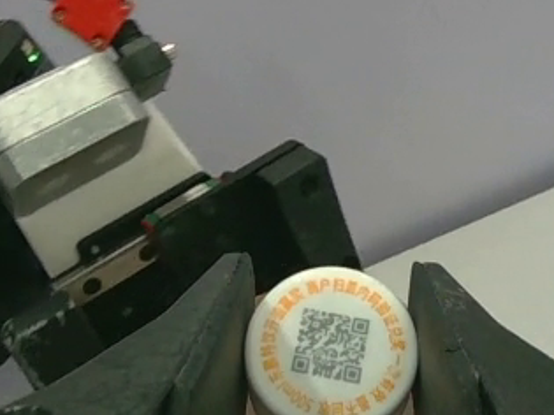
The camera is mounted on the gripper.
### depth from camera for the spot at (120,174)
Use millimetres.
Roughly 248 mm from the viewpoint.

### Depth estimate for the spot at (502,101), please. Use millimetres.
About 730 mm from the camera.

### Kindly provide the distance between the spot at (99,280) and the spot at (120,174). Use millimetres.
It comes to 34 mm.

